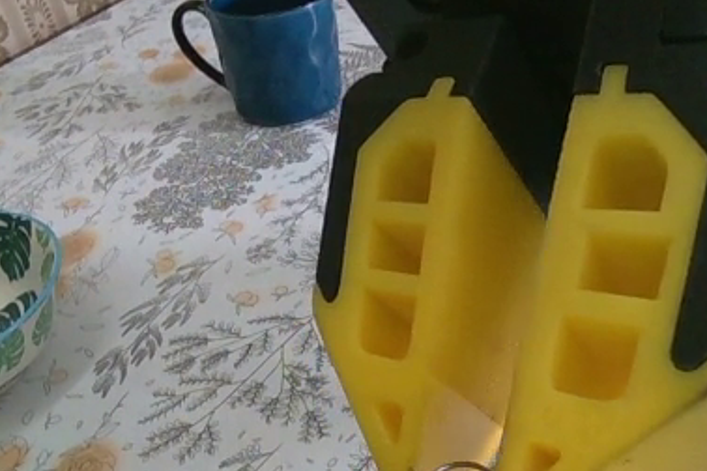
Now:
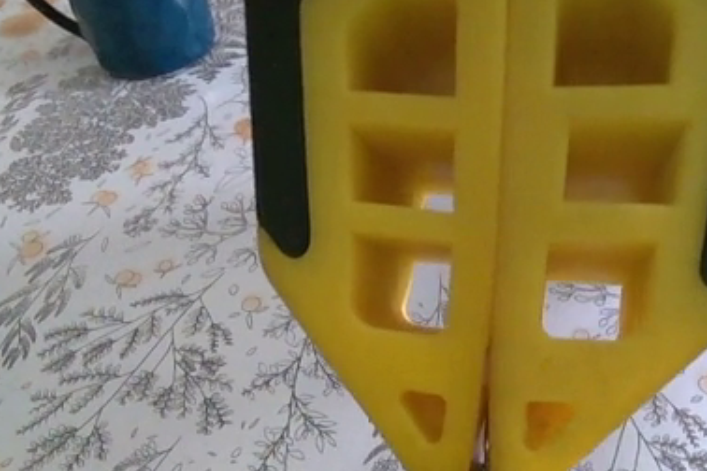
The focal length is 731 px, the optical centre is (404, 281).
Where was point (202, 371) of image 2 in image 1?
[307, 386]
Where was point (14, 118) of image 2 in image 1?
[158, 152]
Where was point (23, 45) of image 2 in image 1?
[171, 90]
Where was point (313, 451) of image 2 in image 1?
hidden
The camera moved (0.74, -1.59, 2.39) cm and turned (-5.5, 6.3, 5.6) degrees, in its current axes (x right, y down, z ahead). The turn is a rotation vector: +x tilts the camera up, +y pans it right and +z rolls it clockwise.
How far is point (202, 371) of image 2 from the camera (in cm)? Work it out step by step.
In image 1: (307, 386)
Lens distortion: small
With the camera's turn undone = (307, 386) rotated by (5.5, -6.3, -5.6) degrees = (233, 330)
Parallax in y = 330 - 371 = -41 px
Pixels from centre = 330 - 281 = 49 px
Depth = (focal length * move down - pixels from centre * move ahead) / parallax = (731 * (-1.59) - 49 * 2.39) / (-41) = (-1162.29 - 117.11) / (-41) = -1279.4 / (-41) = 31.2 cm
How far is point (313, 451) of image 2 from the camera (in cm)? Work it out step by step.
In image 1: hidden, so can't triangulate
Depth by eye ≈ 28.5 cm
